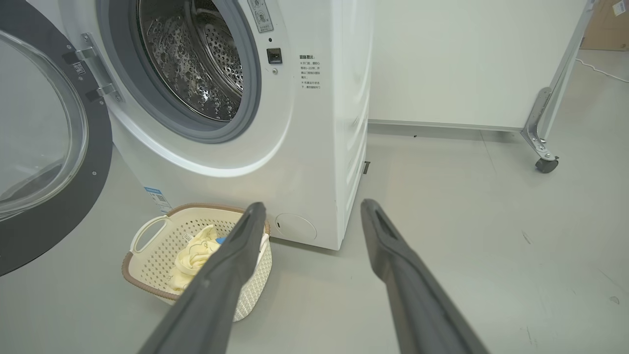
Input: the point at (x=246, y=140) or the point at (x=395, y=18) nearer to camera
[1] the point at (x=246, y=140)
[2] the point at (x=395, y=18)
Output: 1
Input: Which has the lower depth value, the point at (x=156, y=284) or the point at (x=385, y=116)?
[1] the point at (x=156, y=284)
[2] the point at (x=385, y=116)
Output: 1
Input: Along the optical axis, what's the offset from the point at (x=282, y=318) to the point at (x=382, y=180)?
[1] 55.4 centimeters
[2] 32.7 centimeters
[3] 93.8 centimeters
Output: 2
